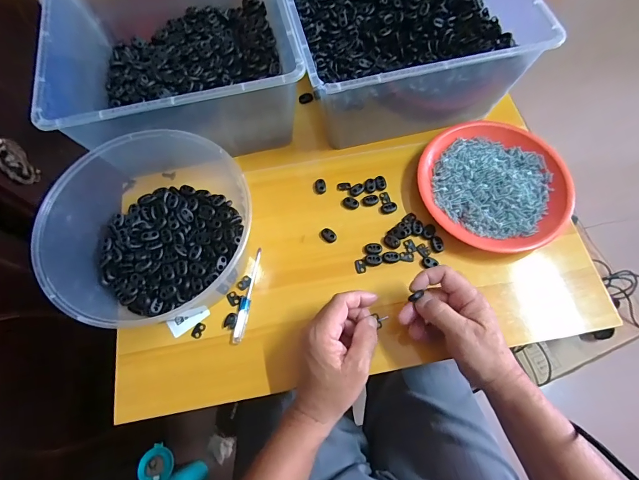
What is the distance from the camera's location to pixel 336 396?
34.1cm

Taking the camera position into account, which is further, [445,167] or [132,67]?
[132,67]

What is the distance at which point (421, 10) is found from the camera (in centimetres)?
53.7

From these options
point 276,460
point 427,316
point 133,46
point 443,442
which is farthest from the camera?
point 133,46

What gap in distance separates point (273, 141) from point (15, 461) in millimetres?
513

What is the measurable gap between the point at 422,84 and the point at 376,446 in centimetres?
48.1

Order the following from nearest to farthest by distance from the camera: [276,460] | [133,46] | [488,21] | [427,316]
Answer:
[276,460] → [427,316] → [488,21] → [133,46]

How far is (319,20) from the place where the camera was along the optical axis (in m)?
0.526

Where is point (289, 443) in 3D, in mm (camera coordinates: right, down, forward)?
(-28, 191, 336)

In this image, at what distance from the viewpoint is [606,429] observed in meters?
0.907

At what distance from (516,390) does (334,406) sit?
0.172 metres

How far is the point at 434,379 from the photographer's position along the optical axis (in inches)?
19.17

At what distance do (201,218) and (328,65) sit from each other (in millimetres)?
288

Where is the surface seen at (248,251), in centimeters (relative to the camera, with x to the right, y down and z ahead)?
(-9.2, 1.6, 46.5)

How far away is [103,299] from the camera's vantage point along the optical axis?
1.428ft

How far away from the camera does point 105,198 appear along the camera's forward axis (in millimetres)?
461

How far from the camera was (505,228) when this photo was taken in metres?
0.457

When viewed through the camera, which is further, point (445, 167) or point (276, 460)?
point (445, 167)

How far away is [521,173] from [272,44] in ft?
1.315

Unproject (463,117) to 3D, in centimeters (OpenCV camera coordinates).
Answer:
(20.8, -17.7, 51.4)

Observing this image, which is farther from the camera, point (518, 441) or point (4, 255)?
point (4, 255)

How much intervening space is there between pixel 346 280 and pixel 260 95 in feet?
0.903

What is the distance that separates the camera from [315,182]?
0.499 metres
